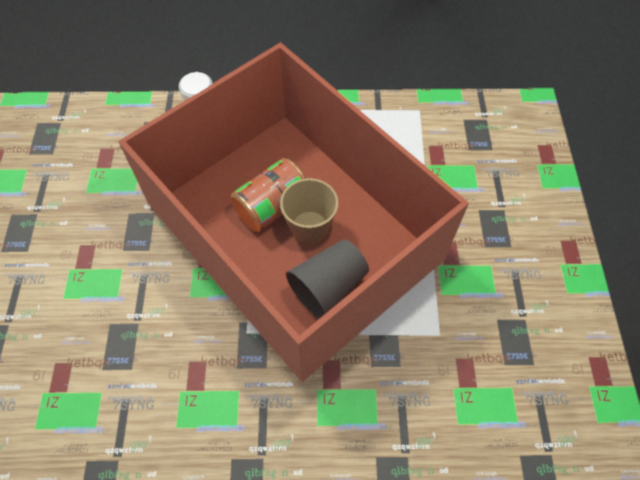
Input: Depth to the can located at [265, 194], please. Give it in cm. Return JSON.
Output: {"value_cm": 89.9}
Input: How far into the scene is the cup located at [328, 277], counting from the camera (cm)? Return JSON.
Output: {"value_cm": 81.9}
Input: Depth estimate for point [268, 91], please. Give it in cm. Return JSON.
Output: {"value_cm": 97.7}
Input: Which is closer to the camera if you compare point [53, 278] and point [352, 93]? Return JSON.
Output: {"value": "point [53, 278]"}
